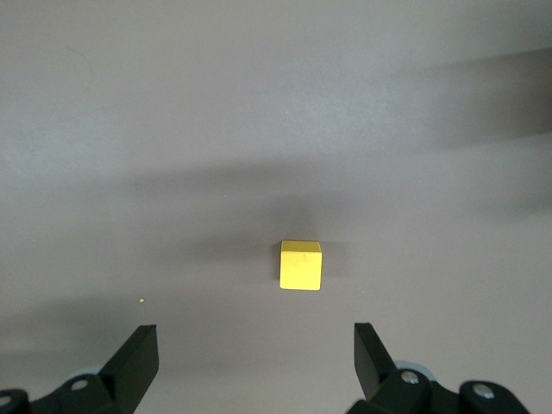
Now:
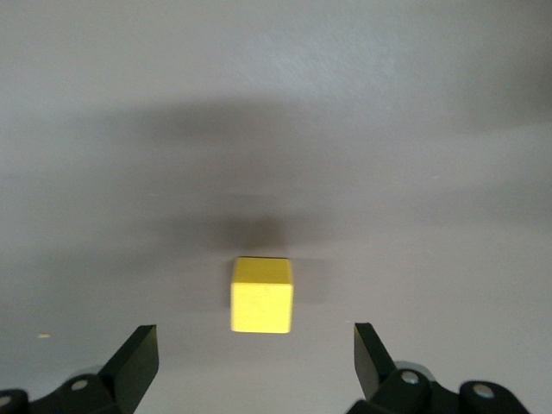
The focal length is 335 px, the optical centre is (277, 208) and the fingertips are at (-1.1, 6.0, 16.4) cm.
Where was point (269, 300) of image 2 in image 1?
[306, 264]
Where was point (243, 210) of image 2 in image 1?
[286, 206]
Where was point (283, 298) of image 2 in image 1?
[316, 263]
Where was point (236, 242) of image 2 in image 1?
[280, 229]
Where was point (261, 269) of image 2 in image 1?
[300, 245]
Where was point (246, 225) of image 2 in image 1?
[288, 217]
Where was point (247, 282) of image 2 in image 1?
[290, 251]
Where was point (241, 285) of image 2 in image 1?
[286, 253]
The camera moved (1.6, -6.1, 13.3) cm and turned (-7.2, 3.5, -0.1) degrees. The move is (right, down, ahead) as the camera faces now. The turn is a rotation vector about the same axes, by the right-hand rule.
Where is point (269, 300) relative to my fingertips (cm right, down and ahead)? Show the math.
Match in image 1: (306, 264)
Lens distortion: small
Without the rotation = (306, 264) rotated by (7.2, -3.5, 0.1) degrees = (285, 221)
Parallax in y = 221 − 300 = -79 px
Pixels from centre = 221 − 208 = 13 px
Depth = (focal length × move down − pixels from centre × move ahead) / parallax = (335 × (-6.1) − 13 × 13.3) / (-79) = (-2043.5 − 172.9) / (-79) = -2216.4 / (-79) = 28.1 cm
Right of the camera = (x − centre x) × depth / focal length = (269 − 277) × 28.1 / 335 = -0.7 cm
Down from the camera = (y − centre y) × depth / focal length = (300 − 208) × 28.1 / 335 = 7.7 cm
Offset = (right, down, depth) − fingertips = (-0.7, 7.7, 28.1) − (-1.1, 6.0, 16.4) = (0.4, 1.7, 11.7) cm
If I closed now, would that point be between the fingertips? no
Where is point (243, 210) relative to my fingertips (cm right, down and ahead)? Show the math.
Match in image 1: (286, 206)
Lens distortion: small
Without the rotation = (286, 206) rotated by (7.2, -3.5, 0.1) degrees = (266, 164)
Parallax in y = 164 − 210 = -46 px
Pixels from centre = 164 − 208 = -44 px
Depth = (focal length × move down − pixels from centre × move ahead) / parallax = (335 × (-6.1) − (-44) × 13.3) / (-46) = (-2043.5 − (-585.2)) / (-46) = -1458.3 / (-46) = 31.7 cm
Right of the camera = (x − centre x) × depth / focal length = (243 − 277) × 31.7 / 335 = -3.2 cm
Down from the camera = (y − centre y) × depth / focal length = (210 − 208) × 31.7 / 335 = 0.2 cm
Offset = (right, down, depth) − fingertips = (-3.2, 0.2, 31.7) − (-1.1, 6.0, 16.4) = (-2.1, -5.8, 15.3) cm
If I closed now, would that point be between the fingertips? no
